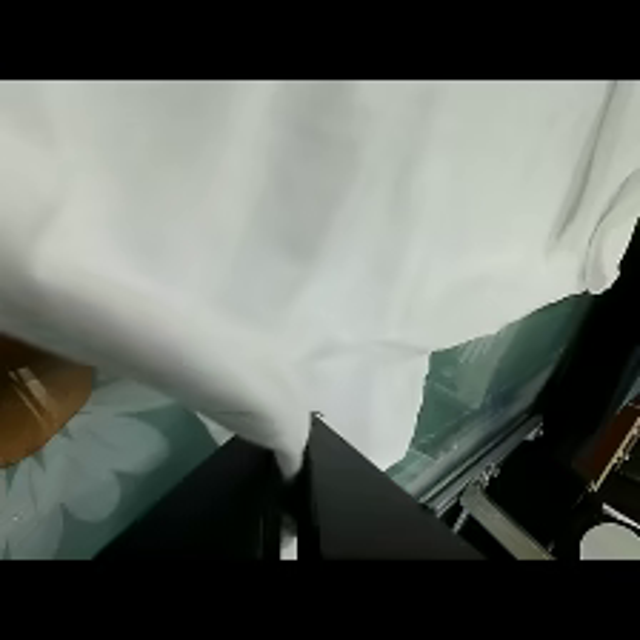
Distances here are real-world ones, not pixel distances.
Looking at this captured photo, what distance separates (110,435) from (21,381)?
0.04 m

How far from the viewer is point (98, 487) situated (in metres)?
0.18

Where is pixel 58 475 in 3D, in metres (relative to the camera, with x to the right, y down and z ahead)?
(-0.057, 0.034, 0.163)

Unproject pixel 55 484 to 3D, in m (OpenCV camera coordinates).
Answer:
(-0.058, 0.037, 0.163)

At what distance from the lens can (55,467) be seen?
0.527 ft

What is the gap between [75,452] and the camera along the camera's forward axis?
0.16 metres

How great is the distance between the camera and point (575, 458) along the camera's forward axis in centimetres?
65.8

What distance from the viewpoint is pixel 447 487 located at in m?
0.51

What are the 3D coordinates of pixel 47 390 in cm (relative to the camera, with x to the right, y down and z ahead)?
(-5.3, 1.2, 14.5)

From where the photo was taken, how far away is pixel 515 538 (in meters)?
0.56

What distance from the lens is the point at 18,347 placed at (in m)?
0.13

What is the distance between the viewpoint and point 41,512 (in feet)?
0.54

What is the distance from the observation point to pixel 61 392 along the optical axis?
148 millimetres
